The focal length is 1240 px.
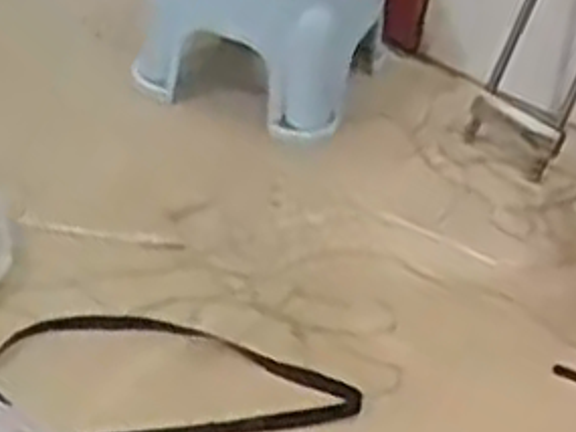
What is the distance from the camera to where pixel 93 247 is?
1.197 m

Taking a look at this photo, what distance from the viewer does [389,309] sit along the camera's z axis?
120.7cm

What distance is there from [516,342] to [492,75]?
528 millimetres

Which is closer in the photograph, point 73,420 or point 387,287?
point 73,420

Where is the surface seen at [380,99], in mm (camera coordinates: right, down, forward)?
(111, -139, 1487)

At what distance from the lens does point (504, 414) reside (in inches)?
43.06

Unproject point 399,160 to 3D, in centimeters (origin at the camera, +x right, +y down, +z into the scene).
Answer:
(12.6, -6.3, 140.2)

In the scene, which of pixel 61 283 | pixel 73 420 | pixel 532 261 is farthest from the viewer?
pixel 532 261

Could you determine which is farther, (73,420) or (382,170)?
(382,170)

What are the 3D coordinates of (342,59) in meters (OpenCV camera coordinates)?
(0.062, -0.179, 1.414)

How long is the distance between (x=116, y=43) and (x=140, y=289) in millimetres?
477

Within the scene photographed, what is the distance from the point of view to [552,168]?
4.640 feet

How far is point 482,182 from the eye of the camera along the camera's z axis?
140.7cm

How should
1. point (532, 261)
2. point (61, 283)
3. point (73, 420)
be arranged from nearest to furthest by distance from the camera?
point (73, 420)
point (61, 283)
point (532, 261)

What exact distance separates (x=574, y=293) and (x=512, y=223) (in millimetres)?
121

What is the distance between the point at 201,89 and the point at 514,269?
41.3cm

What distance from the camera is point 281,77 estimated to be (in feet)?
4.505

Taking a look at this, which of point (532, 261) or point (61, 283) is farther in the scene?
point (532, 261)

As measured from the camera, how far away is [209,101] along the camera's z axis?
1430mm

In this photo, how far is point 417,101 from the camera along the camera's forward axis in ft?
4.915

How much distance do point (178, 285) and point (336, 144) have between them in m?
0.284

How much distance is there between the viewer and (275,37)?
134.6 cm

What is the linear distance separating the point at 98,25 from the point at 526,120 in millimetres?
541
